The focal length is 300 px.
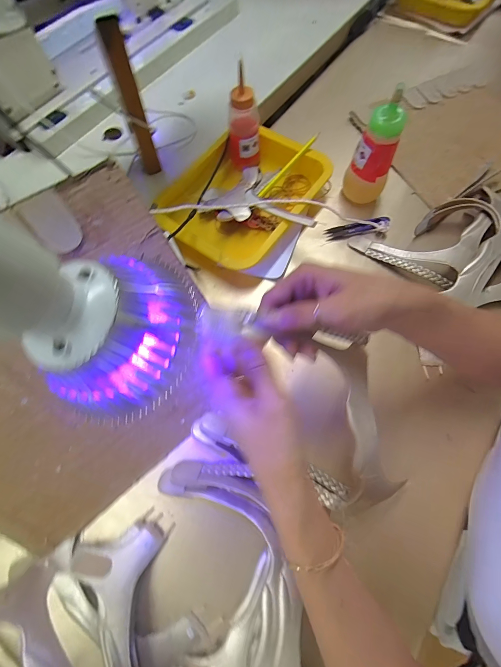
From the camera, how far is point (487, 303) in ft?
1.34

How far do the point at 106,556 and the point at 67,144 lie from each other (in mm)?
593

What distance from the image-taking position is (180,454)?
0.37 m

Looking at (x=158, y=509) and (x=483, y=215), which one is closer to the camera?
(x=158, y=509)

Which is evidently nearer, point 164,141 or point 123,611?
point 123,611

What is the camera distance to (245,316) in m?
0.24

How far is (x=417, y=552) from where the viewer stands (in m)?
0.32

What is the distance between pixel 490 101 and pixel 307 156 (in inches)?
15.57

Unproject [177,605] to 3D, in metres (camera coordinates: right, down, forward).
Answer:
(-0.076, 0.281, 0.312)

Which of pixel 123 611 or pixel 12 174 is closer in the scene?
pixel 123 611

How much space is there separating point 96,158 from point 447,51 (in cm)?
77.2

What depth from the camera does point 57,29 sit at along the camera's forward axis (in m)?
0.61

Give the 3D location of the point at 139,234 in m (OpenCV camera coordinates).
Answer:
(-0.109, -0.097, 0.297)

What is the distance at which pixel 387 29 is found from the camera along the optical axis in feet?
2.21

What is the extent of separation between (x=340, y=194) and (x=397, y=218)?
9.9cm

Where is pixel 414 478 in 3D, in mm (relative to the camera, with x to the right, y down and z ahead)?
(183, 161, 336)

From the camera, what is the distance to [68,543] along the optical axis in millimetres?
330

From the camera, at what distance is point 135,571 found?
1.017 feet

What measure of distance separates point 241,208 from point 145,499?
40.6 centimetres

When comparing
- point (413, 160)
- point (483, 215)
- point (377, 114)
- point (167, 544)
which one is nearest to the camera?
point (167, 544)

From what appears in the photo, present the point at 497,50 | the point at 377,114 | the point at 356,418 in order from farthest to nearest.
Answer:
the point at 497,50 → the point at 377,114 → the point at 356,418

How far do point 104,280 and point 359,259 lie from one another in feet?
1.33

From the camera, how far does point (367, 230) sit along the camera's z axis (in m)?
0.47
